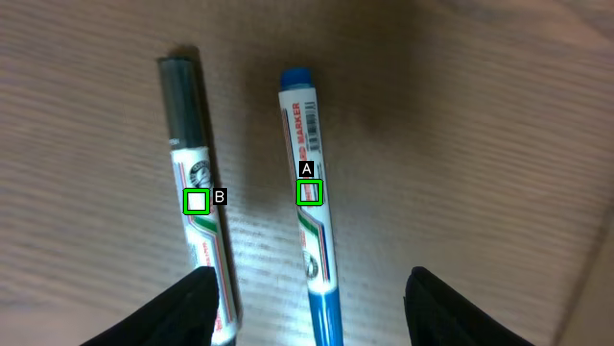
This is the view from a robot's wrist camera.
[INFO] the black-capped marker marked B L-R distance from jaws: left: 0.048 m
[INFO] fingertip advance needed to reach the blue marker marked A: 0.047 m
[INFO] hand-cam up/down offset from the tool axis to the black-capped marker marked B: up: 0.002 m
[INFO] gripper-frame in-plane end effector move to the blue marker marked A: right: 0.001 m and up: 0.006 m
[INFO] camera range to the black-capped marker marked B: 0.135 m
